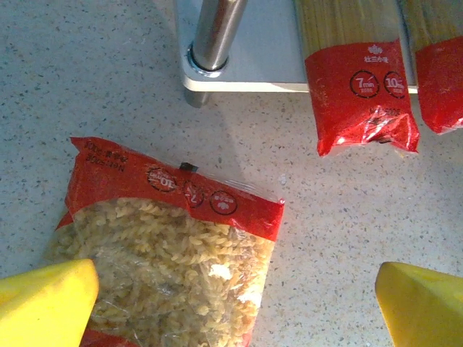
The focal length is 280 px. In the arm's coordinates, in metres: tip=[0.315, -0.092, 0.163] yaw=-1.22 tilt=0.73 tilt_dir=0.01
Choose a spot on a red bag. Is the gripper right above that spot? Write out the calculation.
Red bag: pixel (167, 268)
Spot straight below the gripper: (191, 254)
Offset right in the image: about -0.016 m
Offset up in the image: about -0.009 m
Image right, in the arm's axes = (cos(yaw), sin(yaw)) = (cos(-1.22), sin(-1.22)) = (0.344, -0.939)
Image up, in the arm's axes = (-sin(yaw), cos(yaw)) = (0.939, 0.344)
Move = offset right * image right + offset up * image up = -0.016 * (0.344, -0.939) + (-0.009) * (0.939, 0.344) = (-0.014, 0.012) m
New position = tip + move = (0.315, -0.092) + (-0.014, 0.012) = (0.301, -0.080) m
Distance to move = sqrt((-0.014)^2 + 0.012^2) = 0.018 m
Lined up (within 0.02 m)? 0.018 < 0.02, so yes
